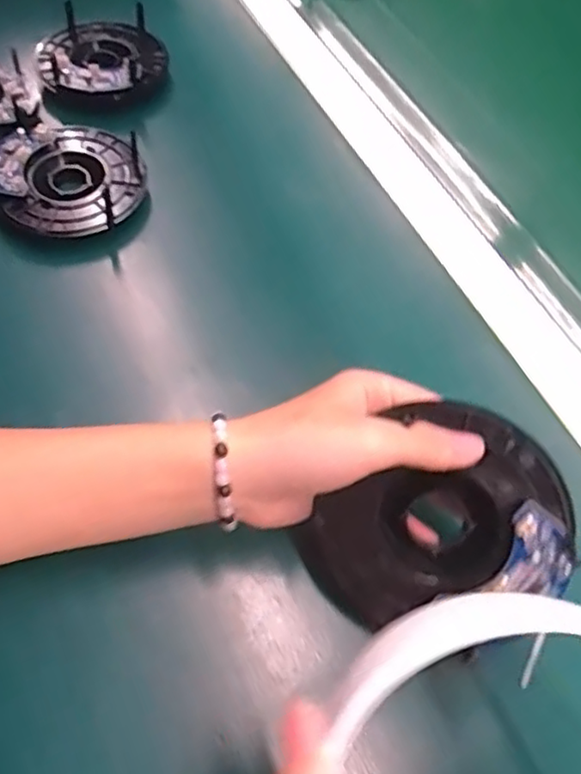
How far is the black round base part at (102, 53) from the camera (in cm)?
50.0
